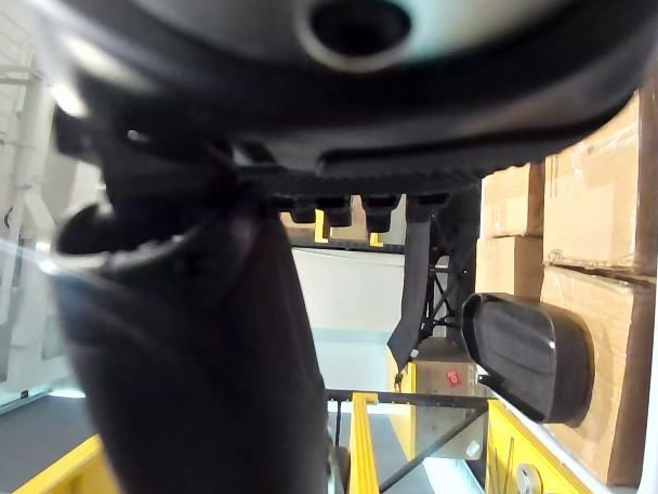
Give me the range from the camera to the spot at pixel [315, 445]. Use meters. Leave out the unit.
0.072

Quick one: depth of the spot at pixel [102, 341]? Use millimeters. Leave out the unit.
46

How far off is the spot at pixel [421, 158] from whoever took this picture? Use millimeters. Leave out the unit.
65

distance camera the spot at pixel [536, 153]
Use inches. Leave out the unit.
2.5

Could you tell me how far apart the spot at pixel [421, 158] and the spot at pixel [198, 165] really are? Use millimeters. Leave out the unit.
42

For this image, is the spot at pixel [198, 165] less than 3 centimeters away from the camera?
No

